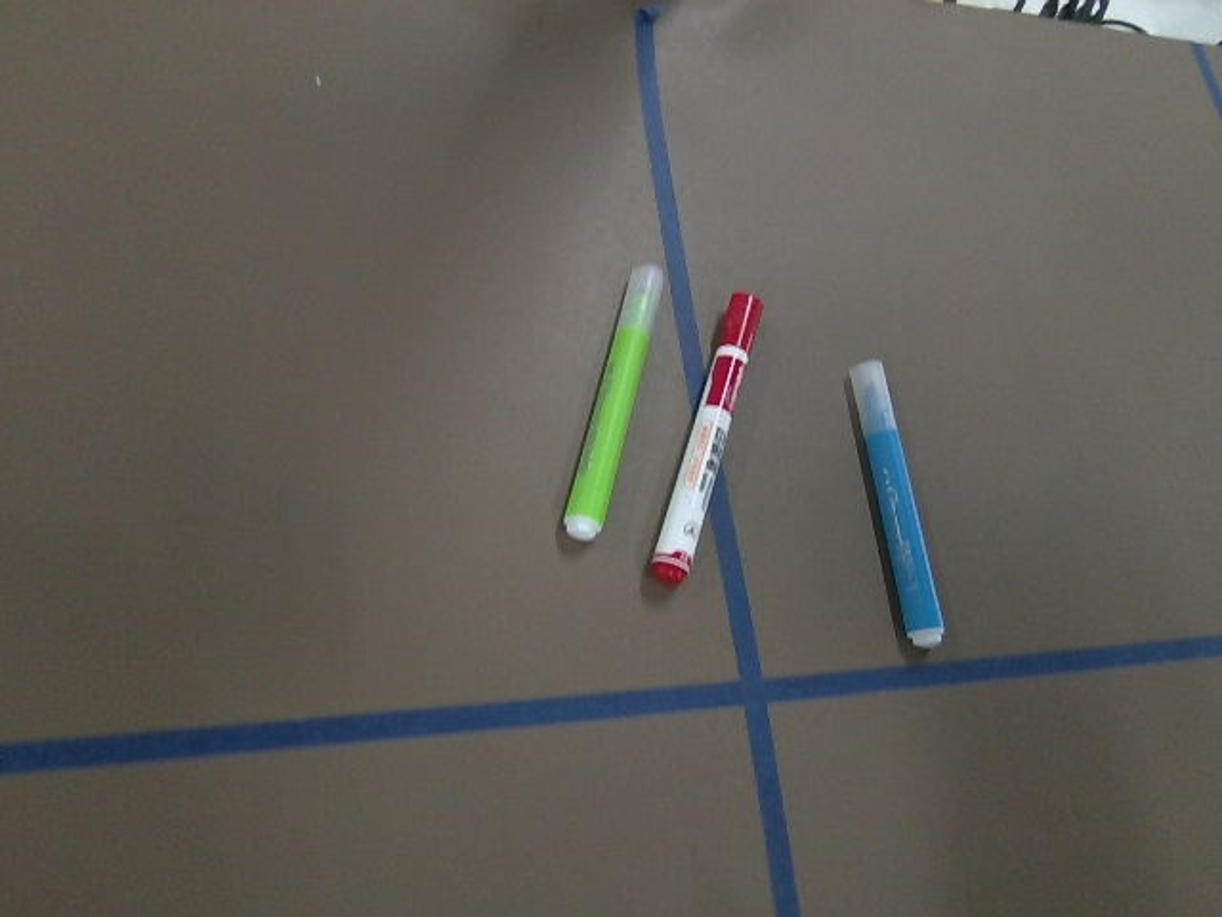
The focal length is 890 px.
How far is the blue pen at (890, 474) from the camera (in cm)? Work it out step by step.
Physical size ≈ 13.3 cm
Endpoints: (865, 361), (929, 648)
Size in the image = √((929 − 865)² + (648 − 361)²) = 294 px
Depth = focal length × physical size ÷ size in the image = 890 × 13.3 ÷ 294 = 40.3 cm
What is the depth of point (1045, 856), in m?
0.363
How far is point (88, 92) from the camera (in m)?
0.374
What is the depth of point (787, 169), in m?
0.458
